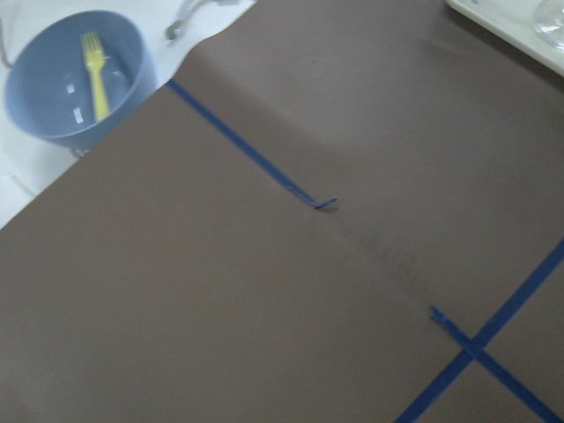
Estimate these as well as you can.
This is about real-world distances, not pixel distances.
The segment joining point 258,263 and point 531,222 has a length of 22.8 cm.
The straight-line distance between point 382,198 and point 198,45 is 27.8 cm.
Straight-line distance, point 164,173 to point 156,351: 17.2 cm.
Of point 198,45 and point 409,177, the more distant from the viewpoint is point 198,45.
The camera depth at point 531,222 is 33.1 cm.
Point 258,263 is at a depth of 36.4 cm.
